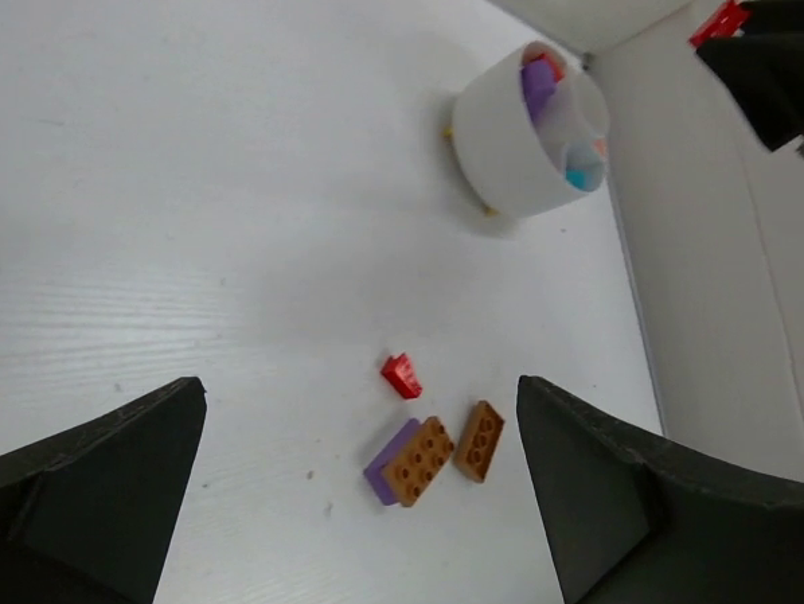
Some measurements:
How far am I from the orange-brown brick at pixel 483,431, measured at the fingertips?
The orange-brown brick at pixel 483,431 sits 32.7 centimetres from the gripper's fingertips.
